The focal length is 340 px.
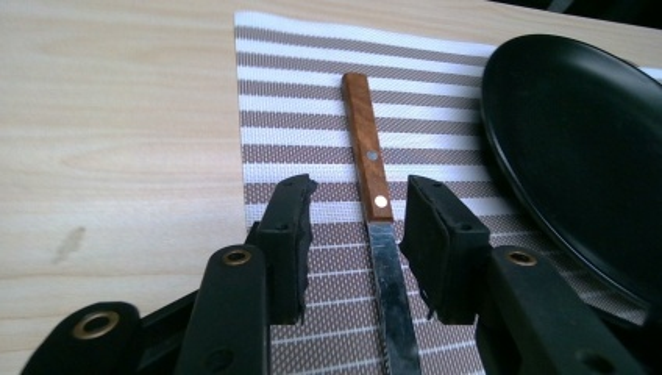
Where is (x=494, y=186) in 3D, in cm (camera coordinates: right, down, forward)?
(10.0, 0.0, 20.5)

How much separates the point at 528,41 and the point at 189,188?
0.827 feet

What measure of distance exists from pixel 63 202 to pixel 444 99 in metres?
0.221

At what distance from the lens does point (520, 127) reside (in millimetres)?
223

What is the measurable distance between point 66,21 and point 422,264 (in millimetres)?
222

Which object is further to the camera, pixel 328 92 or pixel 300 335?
pixel 328 92

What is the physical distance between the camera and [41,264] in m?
0.128

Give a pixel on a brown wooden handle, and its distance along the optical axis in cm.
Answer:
(367, 147), 18.4 cm

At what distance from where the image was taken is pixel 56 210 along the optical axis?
0.138m

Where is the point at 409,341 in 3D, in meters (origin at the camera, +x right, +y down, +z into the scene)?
(0.034, 0.065, 0.143)

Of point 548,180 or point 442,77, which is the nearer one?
point 548,180

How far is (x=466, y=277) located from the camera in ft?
0.254

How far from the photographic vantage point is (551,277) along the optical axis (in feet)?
0.210

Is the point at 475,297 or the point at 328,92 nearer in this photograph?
the point at 475,297

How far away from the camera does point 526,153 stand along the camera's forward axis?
213 mm

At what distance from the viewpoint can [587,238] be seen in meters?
0.193

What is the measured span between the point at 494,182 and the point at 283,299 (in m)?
0.172

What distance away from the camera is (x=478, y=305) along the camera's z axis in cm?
7.7
